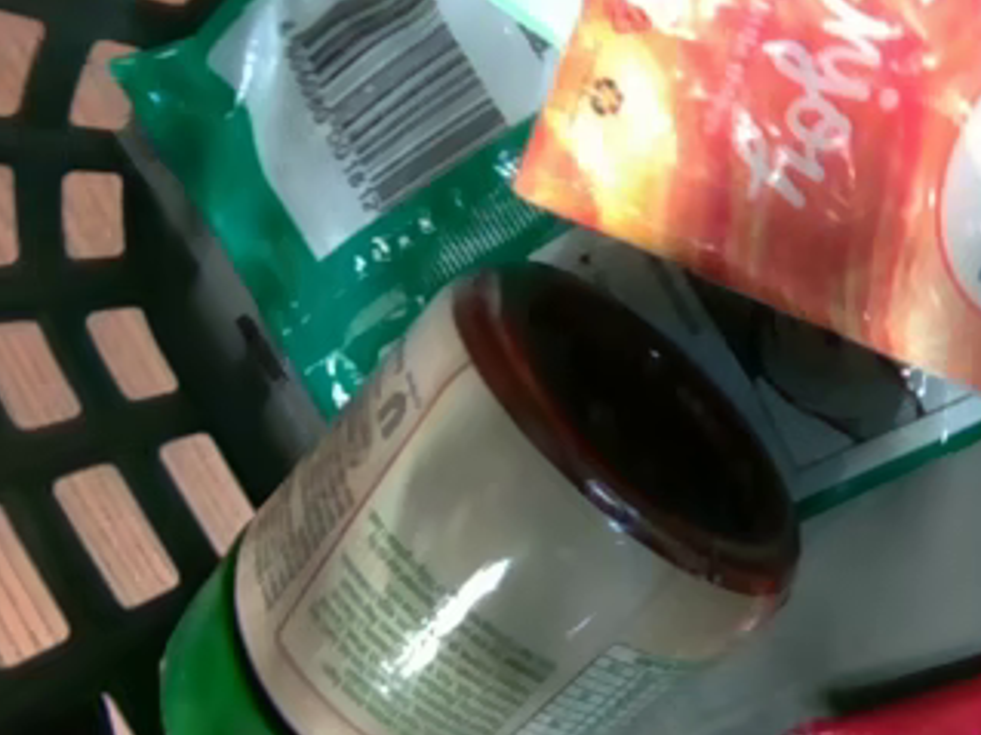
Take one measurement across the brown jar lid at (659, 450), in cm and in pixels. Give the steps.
Physical size ≈ 5.9 cm
Endpoints: (481, 272), (788, 579)
Apparent size = √((788 - 481)² + (579 - 272)²) = 434 px
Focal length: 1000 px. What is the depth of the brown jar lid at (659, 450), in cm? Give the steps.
Distance from the camera = focal length · physical size / apparent size = 1000 · 5.9 / 434 = 13.6 cm
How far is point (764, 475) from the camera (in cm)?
15.3
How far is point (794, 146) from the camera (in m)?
0.121
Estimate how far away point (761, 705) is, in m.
0.185
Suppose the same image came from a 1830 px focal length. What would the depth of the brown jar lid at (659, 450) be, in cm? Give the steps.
Distance from the camera = focal length · physical size / apparent size = 1830 · 5.9 / 434 = 24.9 cm
